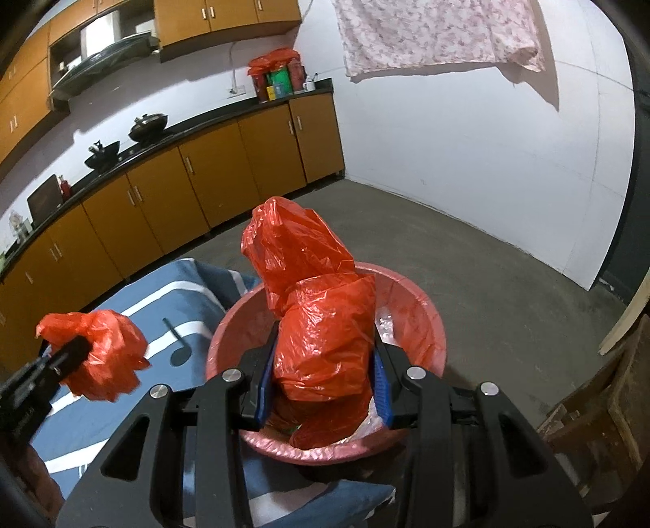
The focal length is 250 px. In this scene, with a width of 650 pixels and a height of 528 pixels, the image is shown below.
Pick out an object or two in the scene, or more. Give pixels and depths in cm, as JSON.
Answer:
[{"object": "tub", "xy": [426, 325], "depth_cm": 26.6}, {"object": "bag", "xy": [325, 325], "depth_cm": 8.4}]

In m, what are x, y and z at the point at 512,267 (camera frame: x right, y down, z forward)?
(0.854, 0.014, 0.906)

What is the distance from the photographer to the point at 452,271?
38.69 inches

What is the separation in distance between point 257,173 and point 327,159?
1.892ft

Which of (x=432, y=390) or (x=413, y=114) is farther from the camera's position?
(x=413, y=114)

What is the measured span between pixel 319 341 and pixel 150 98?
89.36 inches

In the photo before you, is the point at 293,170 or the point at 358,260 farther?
the point at 293,170

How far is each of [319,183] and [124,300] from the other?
6.069 feet

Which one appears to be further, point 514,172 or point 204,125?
point 204,125

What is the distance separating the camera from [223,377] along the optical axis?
0.231 ft

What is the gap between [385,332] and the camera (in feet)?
1.141

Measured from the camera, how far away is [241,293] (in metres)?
0.678

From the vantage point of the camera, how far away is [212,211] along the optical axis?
1.559m

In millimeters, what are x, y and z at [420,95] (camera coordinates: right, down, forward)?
(500, -889, 1028)

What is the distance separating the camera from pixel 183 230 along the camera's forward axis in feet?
4.907

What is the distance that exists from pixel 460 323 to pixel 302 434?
2.795 ft

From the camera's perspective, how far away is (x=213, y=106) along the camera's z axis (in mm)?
1624

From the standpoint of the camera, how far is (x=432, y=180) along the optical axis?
1.295 metres
